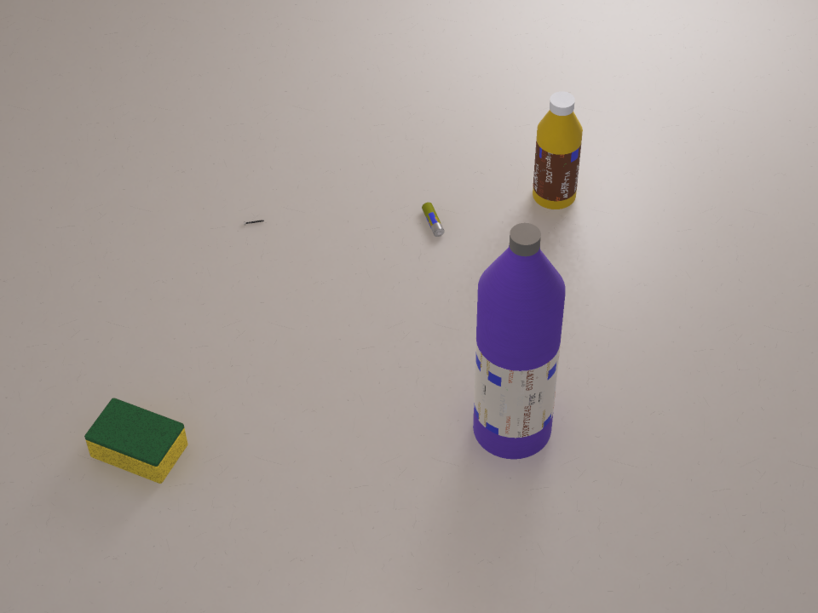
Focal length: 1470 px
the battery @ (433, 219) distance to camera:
1.85m
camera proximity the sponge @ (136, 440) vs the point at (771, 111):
the sponge @ (136, 440)
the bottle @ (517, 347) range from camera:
1.47m
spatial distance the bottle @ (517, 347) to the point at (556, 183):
0.42m
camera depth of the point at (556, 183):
1.84m
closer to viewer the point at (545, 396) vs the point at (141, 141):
the point at (545, 396)
